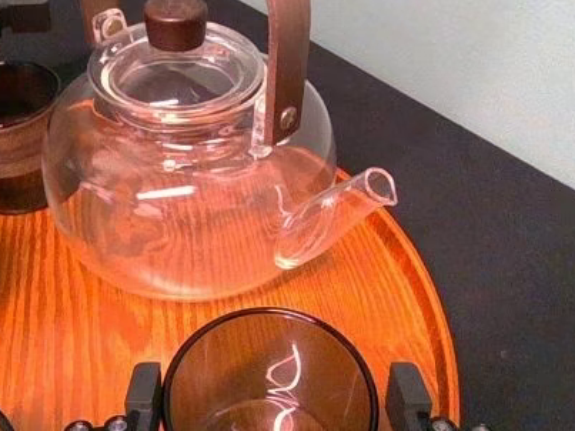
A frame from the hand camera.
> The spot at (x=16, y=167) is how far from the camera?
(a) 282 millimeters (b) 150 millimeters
(a)
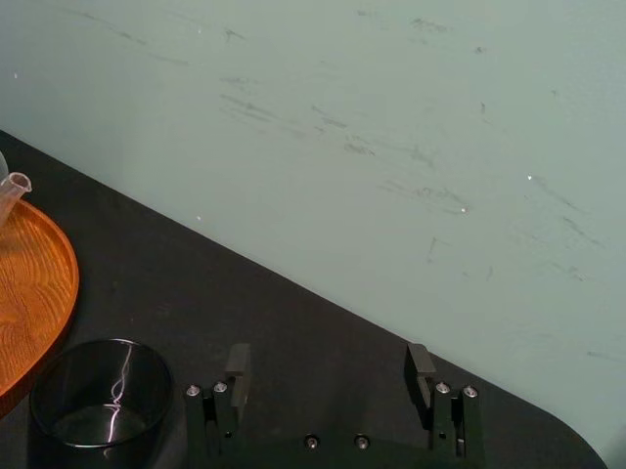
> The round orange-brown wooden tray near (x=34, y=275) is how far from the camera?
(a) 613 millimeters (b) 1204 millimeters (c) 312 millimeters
(c)
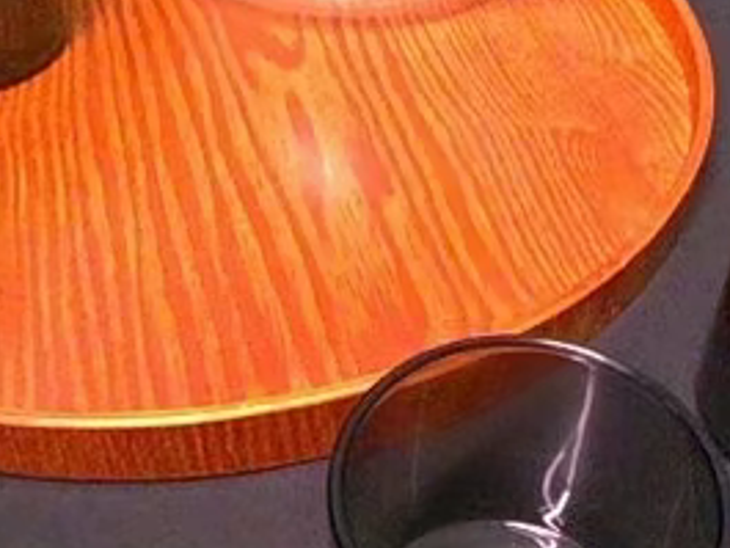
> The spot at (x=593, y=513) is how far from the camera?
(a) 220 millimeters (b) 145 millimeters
(a)
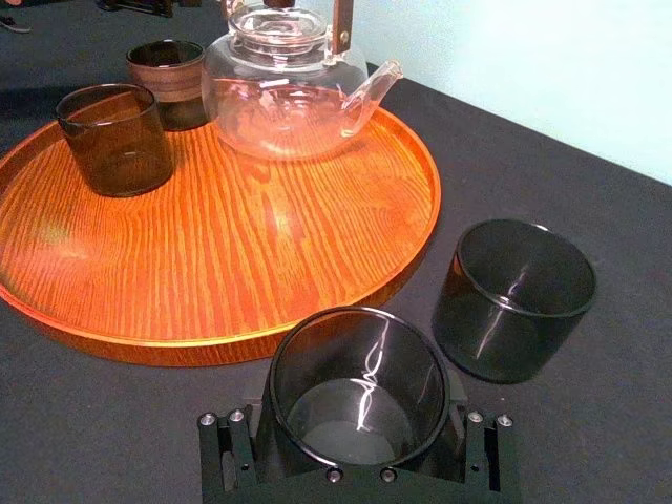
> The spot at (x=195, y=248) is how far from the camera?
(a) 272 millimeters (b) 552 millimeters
(a)
